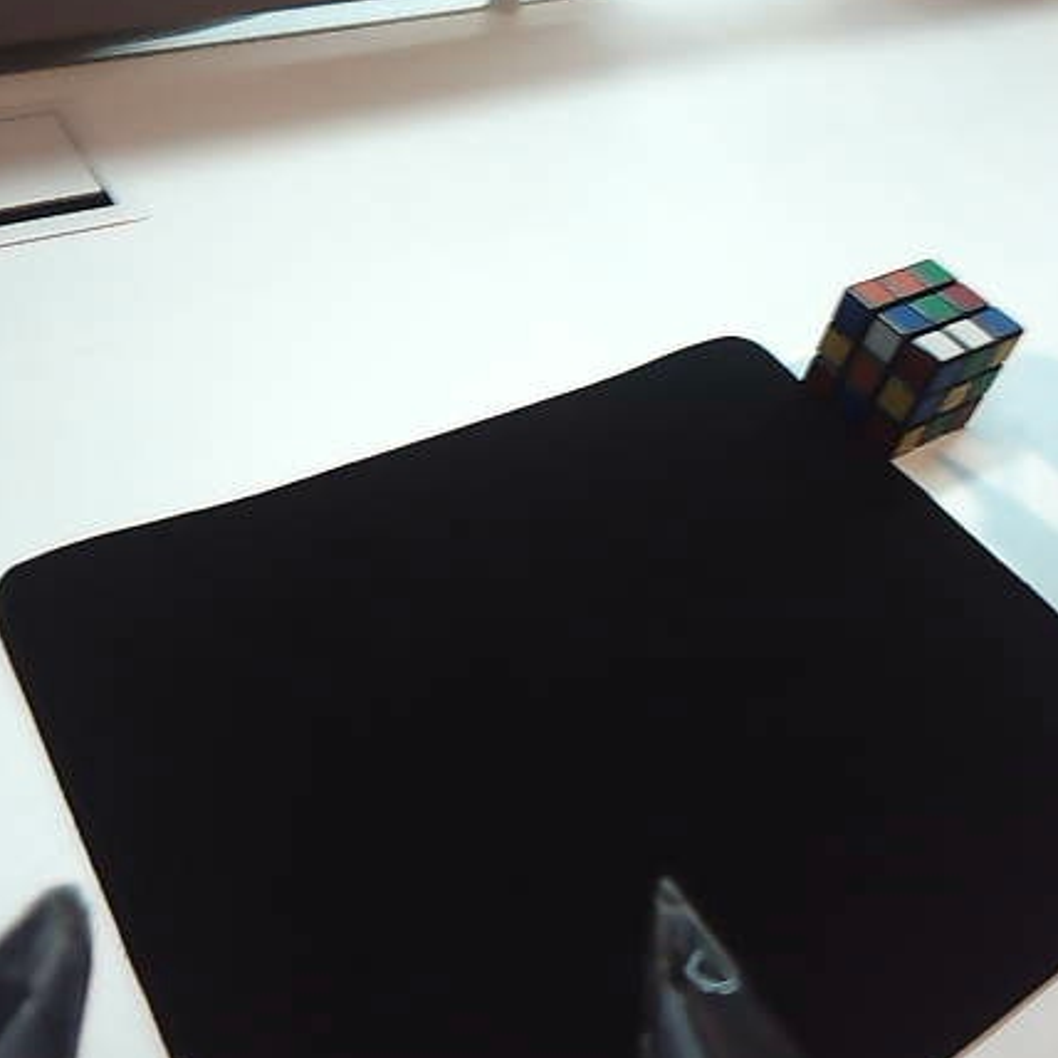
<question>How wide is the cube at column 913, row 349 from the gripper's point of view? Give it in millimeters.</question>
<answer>My estimate is 80 mm.</answer>
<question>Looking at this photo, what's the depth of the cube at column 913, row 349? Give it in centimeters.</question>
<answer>Estimated at 47.4 cm.</answer>
